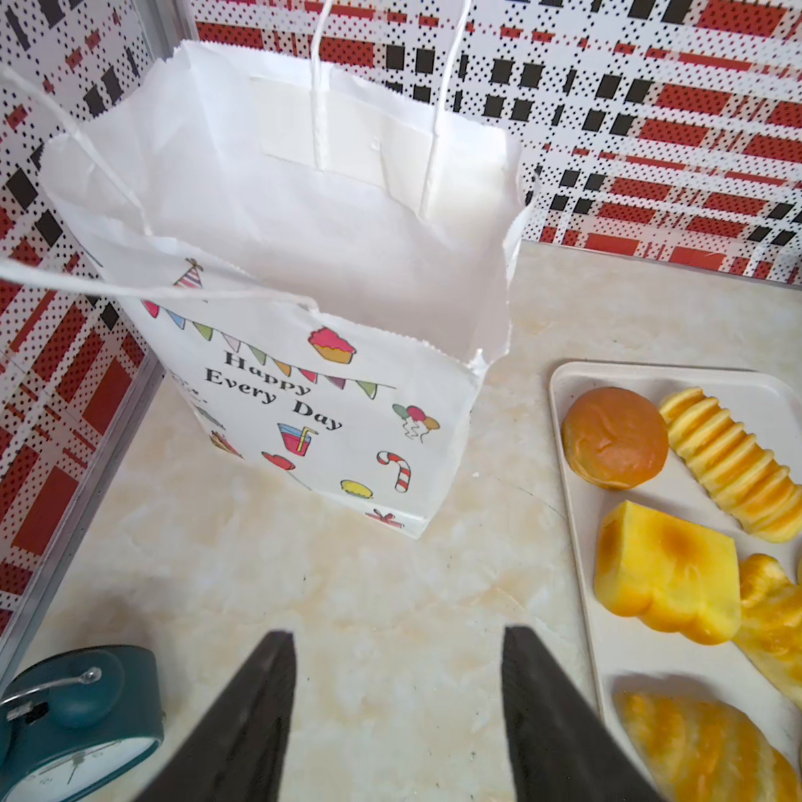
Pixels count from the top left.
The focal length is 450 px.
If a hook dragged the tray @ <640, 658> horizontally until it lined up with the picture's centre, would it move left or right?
left

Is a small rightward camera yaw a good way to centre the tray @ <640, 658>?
yes

